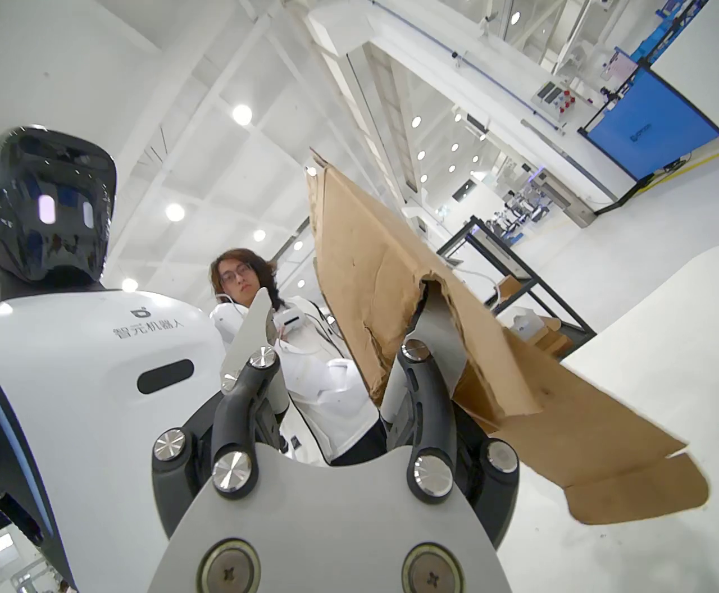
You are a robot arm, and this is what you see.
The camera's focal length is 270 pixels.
camera range gap the surface at column 492, row 3 over the surface at column 126, row 520 - 3.06 m
camera range gap the surface at column 456, row 164 over the surface at column 325, row 38 - 2.52 m
camera range gap the surface at column 144, row 251 over the surface at column 86, row 481 - 3.35 m
the surface at column 113, row 562 distance from viewpoint - 0.20 m
3D dist the surface at column 113, row 562 to the surface at column 456, row 164 - 6.24 m
